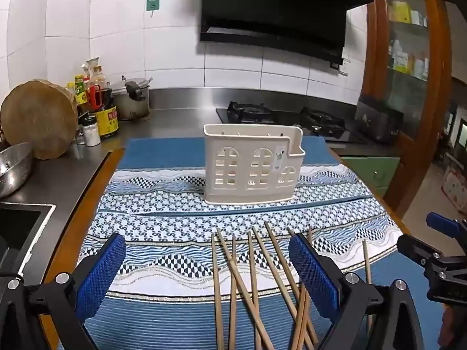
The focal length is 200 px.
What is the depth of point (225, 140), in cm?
32.7
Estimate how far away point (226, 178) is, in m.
0.37
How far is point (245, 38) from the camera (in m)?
0.87
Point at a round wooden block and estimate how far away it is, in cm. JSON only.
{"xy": [46, 108], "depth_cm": 48.8}
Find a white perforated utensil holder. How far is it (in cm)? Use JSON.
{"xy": [253, 162], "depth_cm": 35.1}
